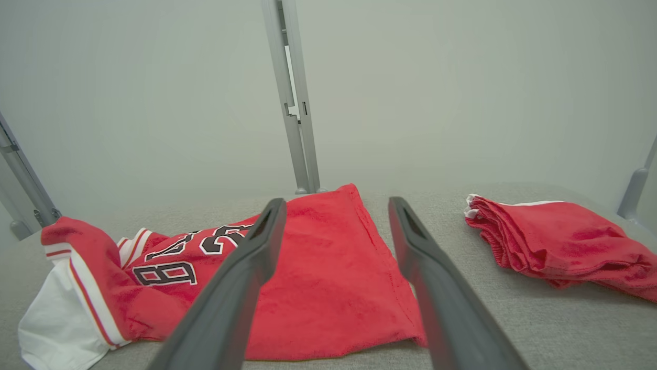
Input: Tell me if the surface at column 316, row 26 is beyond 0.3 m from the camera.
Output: Yes
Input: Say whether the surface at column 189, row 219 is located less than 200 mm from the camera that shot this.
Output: No
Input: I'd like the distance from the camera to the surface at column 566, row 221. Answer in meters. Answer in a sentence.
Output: The z-distance from the camera to the surface at column 566, row 221 is 0.269 m.
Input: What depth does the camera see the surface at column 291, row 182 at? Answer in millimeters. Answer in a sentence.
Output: The z-distance from the camera to the surface at column 291, row 182 is 824 mm.
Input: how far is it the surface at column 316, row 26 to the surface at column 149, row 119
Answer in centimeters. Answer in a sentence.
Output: distance from the surface at column 316, row 26 to the surface at column 149, row 119 is roughly 57.5 cm
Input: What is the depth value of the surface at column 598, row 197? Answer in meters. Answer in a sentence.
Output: The distance from the camera to the surface at column 598, row 197 is 0.737 m.
